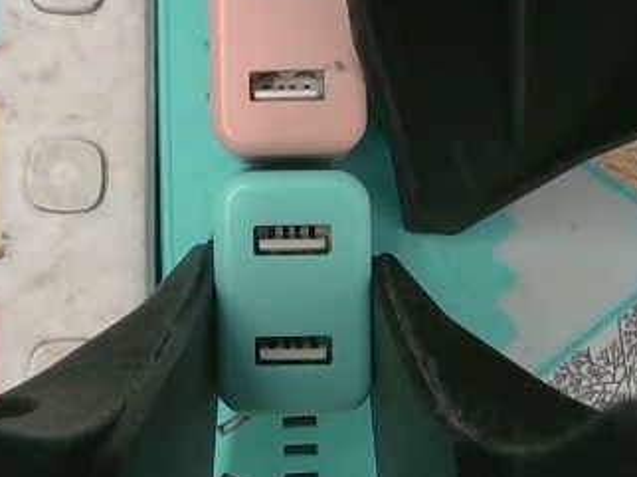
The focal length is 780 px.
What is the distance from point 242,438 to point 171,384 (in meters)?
0.092

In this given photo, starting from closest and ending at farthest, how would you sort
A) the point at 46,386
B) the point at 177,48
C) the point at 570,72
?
the point at 46,386 → the point at 570,72 → the point at 177,48

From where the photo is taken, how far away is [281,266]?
0.414 ft

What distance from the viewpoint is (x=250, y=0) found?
122mm

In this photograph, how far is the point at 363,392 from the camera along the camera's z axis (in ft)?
0.425

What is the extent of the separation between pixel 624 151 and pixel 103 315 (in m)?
0.161

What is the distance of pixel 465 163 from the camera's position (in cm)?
14.6

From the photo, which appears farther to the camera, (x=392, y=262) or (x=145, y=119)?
(x=145, y=119)

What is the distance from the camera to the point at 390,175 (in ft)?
0.553

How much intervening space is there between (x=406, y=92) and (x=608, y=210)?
2.86 inches

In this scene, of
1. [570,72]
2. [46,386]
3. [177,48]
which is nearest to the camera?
[46,386]

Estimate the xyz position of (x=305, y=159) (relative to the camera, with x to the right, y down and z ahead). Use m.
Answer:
(-0.002, -0.013, 0.130)

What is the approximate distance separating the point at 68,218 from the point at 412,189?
7.2cm

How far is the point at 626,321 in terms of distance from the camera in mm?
240

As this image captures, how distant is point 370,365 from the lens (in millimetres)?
130

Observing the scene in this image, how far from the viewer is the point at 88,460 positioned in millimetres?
51

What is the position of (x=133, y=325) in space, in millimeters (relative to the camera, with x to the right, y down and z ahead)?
(-24, 11, 103)

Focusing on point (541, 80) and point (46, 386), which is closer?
point (46, 386)

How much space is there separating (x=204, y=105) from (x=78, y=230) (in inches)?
1.47

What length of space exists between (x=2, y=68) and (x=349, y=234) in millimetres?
83

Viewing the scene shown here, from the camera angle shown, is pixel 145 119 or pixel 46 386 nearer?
pixel 46 386

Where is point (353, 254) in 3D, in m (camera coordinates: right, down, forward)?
(0.006, 0.002, 0.127)

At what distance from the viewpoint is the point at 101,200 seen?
0.164m
